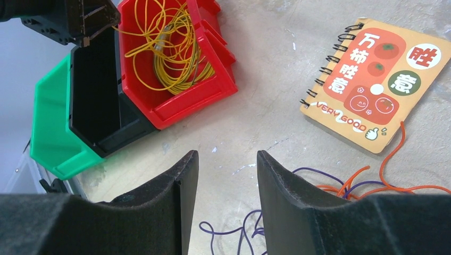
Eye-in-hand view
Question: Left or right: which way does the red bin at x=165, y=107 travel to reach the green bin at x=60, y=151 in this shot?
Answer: Left

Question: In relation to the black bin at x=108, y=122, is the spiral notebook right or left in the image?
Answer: Right

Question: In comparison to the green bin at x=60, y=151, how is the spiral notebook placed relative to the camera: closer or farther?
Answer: Closer

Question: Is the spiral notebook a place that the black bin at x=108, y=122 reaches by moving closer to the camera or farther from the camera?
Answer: Closer

